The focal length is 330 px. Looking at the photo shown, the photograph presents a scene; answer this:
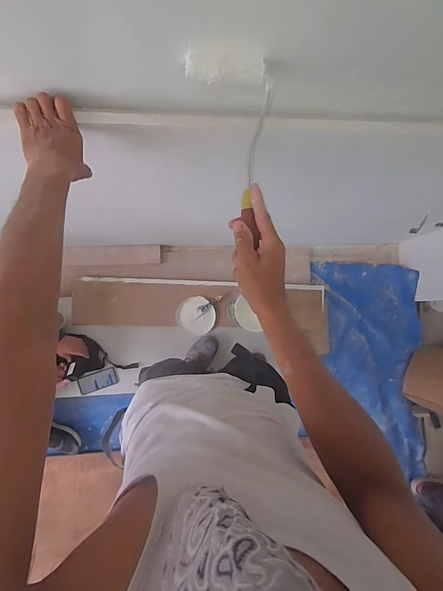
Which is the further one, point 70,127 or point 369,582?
point 70,127

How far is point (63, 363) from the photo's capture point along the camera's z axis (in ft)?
4.12

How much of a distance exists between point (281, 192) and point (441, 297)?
0.92 m

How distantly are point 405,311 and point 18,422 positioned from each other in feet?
5.80

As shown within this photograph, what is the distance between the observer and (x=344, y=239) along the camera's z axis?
5.842 feet

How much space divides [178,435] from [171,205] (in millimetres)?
831

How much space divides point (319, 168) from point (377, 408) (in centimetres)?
119.0

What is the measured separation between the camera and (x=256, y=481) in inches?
12.53

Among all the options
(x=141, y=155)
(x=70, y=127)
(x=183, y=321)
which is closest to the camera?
(x=70, y=127)

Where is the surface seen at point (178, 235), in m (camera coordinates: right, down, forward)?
(-0.154, -0.210, 1.183)

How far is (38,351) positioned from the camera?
29.3cm

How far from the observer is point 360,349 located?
65.40 inches

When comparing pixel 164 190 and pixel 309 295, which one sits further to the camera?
pixel 309 295

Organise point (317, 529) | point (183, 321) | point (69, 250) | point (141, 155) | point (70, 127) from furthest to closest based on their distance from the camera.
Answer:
1. point (183, 321)
2. point (69, 250)
3. point (141, 155)
4. point (70, 127)
5. point (317, 529)

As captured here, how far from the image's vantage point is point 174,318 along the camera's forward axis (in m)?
1.42

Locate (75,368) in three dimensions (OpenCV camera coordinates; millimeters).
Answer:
(-553, 275, 1234)

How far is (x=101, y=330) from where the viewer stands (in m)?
1.37

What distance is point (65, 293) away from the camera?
130.8 centimetres

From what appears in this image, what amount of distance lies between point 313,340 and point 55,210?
1269 mm

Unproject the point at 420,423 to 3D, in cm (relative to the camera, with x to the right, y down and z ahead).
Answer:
(100.3, 65.1, 171.2)

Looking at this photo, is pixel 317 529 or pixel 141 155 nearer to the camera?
pixel 317 529

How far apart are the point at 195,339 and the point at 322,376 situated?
1.05 meters

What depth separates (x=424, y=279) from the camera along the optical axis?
5.467 ft
